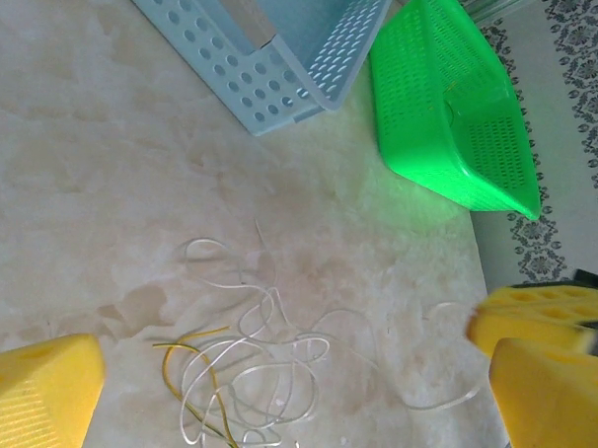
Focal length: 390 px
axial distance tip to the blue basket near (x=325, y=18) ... 41.8 centimeters.
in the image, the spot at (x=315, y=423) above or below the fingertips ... Below.
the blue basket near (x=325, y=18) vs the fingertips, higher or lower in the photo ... Higher.
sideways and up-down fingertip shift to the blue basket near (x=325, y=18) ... 3.2 centimeters to the right, 8.0 centimeters up.
